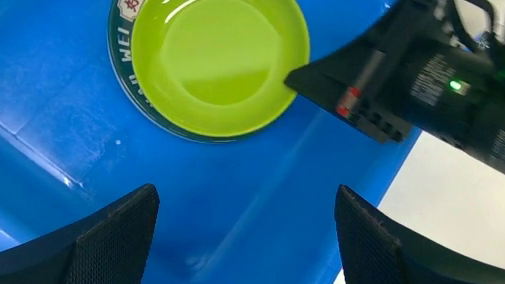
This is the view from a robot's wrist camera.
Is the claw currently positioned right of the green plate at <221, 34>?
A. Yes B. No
A
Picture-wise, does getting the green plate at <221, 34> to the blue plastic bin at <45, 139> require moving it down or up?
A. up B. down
B
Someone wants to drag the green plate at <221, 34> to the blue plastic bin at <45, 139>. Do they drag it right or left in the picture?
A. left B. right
A
